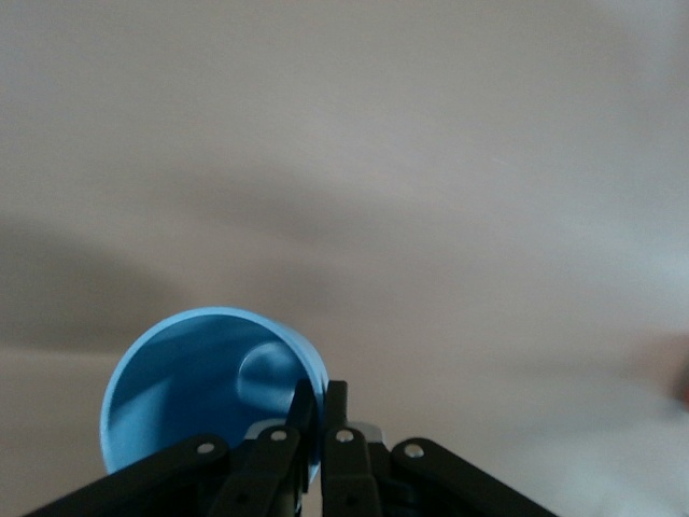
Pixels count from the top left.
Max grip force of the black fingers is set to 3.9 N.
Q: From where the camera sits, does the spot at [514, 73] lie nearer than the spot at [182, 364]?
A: no
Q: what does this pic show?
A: A black two-fingered gripper at a blue cup, against a plain pale surface.
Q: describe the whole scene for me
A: A blue cup sits at the lower left, right by the black gripper fingers, with its open end facing the camera. The background is a plain pale grey-beige surface with soft shadows. A dark, reddish blurry thing is just visible at the right edge.
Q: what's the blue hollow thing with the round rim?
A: It's a blue cup.
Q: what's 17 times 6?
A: 17 times 6 is 102.
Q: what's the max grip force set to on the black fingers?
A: 3.9 N
